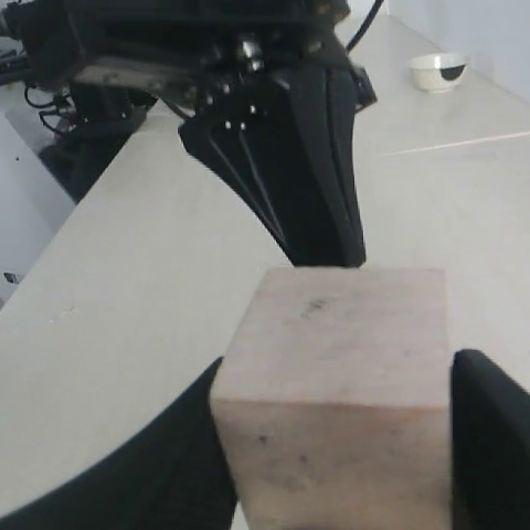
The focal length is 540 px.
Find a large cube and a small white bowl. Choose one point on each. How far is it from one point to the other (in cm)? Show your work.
Large cube: at (329, 396), depth ≈ 9.2 cm
Small white bowl: at (437, 72), depth ≈ 102.9 cm
Gap across the image ≈ 39.2 cm
Depth gap = 102.9 − 9.2 = 93.7 cm
Distance = √(gap across the image² + depth gap²) = √(39.2² + 93.7²) = 101.6 cm
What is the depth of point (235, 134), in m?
0.19
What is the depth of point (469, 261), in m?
0.54
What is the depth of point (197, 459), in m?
0.10
